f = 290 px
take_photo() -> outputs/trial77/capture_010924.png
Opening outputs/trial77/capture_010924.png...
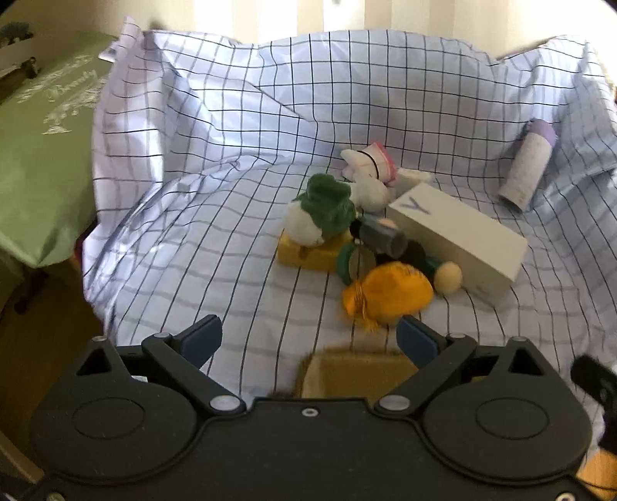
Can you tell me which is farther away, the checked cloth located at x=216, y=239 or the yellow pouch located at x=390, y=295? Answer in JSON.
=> {"answer": "checked cloth"}
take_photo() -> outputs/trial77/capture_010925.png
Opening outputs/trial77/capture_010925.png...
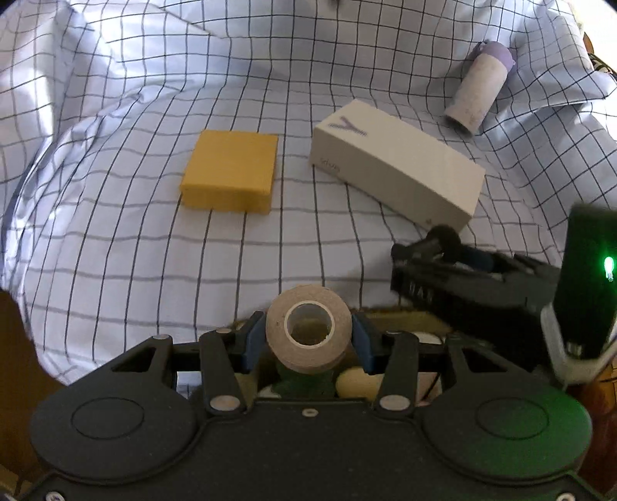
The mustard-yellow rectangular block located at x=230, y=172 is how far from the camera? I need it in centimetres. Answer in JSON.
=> {"answer_cm": 24.4}
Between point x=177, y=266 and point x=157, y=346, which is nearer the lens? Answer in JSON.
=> {"answer": "point x=157, y=346"}
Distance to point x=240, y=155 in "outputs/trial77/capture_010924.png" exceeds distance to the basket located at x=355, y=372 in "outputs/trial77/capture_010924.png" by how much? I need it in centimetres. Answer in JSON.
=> {"answer_cm": 25.7}
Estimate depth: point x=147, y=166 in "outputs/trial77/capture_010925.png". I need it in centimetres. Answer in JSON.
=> {"answer_cm": 27.6}
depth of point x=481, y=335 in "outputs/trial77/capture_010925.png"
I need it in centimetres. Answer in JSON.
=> {"answer_cm": 11.9}
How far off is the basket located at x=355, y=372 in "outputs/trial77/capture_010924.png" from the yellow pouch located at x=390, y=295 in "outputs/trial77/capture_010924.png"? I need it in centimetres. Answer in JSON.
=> {"answer_cm": 7.6}
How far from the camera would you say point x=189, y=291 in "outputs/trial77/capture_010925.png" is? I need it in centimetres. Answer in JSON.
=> {"answer_cm": 21.4}
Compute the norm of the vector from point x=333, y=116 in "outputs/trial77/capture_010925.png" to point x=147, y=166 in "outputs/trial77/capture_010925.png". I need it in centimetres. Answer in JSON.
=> {"answer_cm": 21.3}
